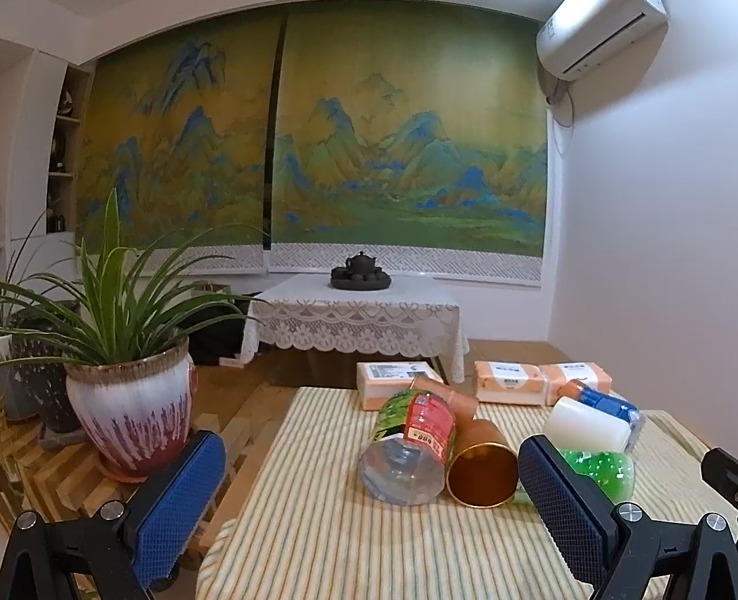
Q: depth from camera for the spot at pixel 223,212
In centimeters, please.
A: Approximately 178.5 centimeters.
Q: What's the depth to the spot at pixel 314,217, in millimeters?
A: Approximately 1801 millimeters.
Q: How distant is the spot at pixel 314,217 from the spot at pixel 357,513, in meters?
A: Approximately 1.662 meters.
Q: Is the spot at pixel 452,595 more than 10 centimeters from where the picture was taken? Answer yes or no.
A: Yes.
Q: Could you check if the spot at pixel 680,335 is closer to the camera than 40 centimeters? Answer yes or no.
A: No.
